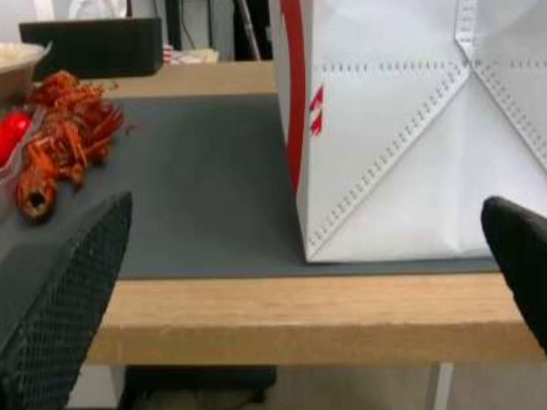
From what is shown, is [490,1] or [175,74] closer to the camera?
[490,1]

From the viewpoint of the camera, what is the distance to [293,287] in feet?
0.854

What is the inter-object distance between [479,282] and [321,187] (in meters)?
0.104

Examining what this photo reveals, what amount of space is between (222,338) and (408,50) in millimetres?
160

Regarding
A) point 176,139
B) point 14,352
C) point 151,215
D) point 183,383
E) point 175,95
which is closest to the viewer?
point 14,352

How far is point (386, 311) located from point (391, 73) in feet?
0.332

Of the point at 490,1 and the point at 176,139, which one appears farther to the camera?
the point at 176,139

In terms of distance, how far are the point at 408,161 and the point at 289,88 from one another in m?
0.095

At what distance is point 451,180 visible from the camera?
0.861 ft

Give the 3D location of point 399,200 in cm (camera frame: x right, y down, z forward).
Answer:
(7.8, -0.2, 26.4)

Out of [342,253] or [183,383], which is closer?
[342,253]

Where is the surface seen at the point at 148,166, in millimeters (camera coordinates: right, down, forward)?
(-124, -28, 421)

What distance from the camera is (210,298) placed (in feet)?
0.840

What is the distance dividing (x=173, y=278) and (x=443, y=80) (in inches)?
7.44

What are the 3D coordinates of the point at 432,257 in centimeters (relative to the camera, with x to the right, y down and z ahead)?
(10.2, 2.5, 27.5)

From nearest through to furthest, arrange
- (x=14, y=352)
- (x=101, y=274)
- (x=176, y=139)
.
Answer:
(x=14, y=352) → (x=101, y=274) → (x=176, y=139)

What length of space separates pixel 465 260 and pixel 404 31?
118 millimetres

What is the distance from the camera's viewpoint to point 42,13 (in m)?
0.812

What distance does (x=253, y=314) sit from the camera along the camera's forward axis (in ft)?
0.796

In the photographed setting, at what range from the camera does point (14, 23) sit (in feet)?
2.634

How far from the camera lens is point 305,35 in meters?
0.248

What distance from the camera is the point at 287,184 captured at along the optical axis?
1.238 ft

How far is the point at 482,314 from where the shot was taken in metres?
0.235
